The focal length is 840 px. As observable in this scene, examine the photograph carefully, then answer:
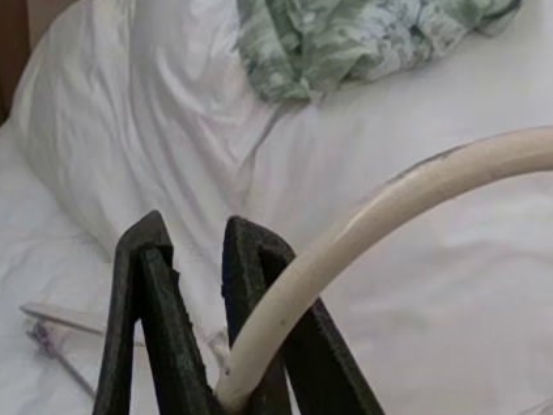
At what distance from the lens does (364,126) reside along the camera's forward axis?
0.94 meters

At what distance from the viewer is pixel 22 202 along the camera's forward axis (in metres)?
1.26

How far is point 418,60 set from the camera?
0.93 meters

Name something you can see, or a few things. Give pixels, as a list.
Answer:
- thin cream wire hanger (479, 162)

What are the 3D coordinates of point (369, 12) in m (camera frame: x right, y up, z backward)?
(0.092, 0.203, -0.931)

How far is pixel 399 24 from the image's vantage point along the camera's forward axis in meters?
0.92

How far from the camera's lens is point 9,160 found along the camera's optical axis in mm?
1330

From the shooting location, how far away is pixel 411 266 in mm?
926

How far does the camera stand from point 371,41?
0.91 meters

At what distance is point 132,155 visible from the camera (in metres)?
1.10

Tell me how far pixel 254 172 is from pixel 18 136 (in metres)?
0.52

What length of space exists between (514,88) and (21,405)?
0.66 meters

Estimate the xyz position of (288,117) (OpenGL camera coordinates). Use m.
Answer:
(0.009, 0.099, -0.964)
